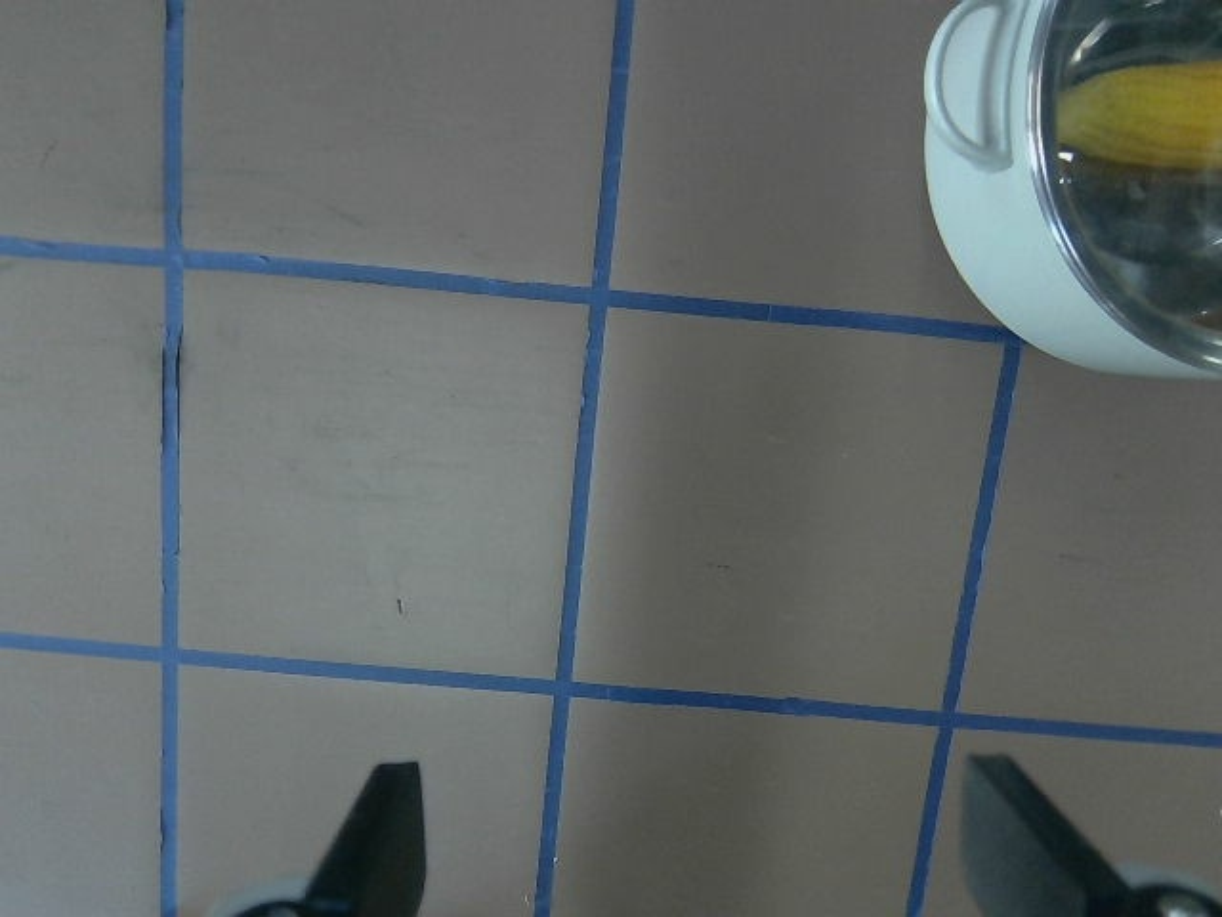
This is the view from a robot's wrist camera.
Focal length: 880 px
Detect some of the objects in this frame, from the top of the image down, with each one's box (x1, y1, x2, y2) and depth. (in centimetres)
1. glass lid: [1031, 0, 1222, 371]; 40.3 cm
2. white pot: [924, 0, 1222, 378]; 40.1 cm
3. yellow corn cob: [1056, 61, 1222, 170]; 40.2 cm

